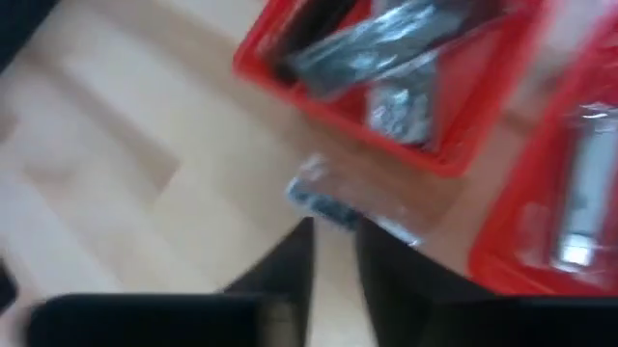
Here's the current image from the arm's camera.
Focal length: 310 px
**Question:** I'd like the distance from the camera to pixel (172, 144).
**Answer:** Roughly 0.203 meters from the viewpoint.

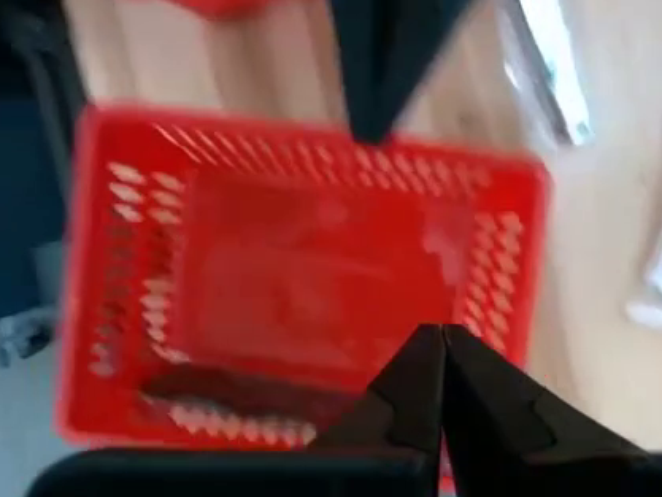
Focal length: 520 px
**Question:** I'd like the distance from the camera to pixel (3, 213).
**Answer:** Roughly 0.462 meters from the viewpoint.

